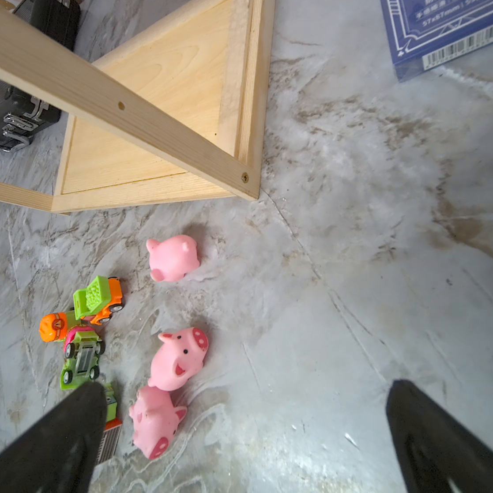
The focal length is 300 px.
Input: The pink-and-green car at (80,359) never gets reached by a sideways scan starting at the image centre if the scan goes which way, right or left?
Output: right
Input: When the pink-and-green car at (80,359) is dragged toward the photo's centre, which side of it leads, left or right?
Output: right
